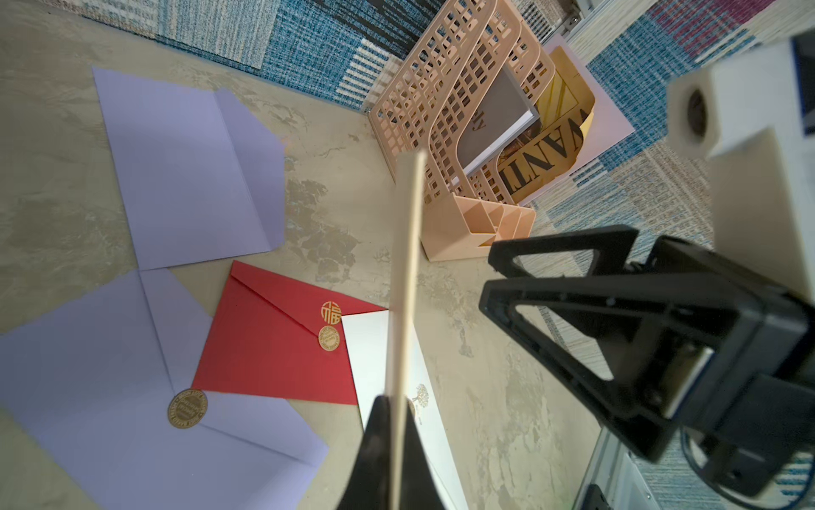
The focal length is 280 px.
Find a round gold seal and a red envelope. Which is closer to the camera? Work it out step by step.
Round gold seal: pixel (188, 406), depth: about 21.2 cm
Red envelope: pixel (264, 356), depth: about 25.8 cm
Comparison: 21.2 < 25.8
Answer: round gold seal
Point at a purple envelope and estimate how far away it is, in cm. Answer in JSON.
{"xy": [196, 154], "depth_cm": 30.9}
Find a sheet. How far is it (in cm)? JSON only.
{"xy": [366, 326], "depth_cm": 34.1}
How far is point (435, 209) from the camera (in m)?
0.466
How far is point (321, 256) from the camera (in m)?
0.348
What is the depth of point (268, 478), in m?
0.221
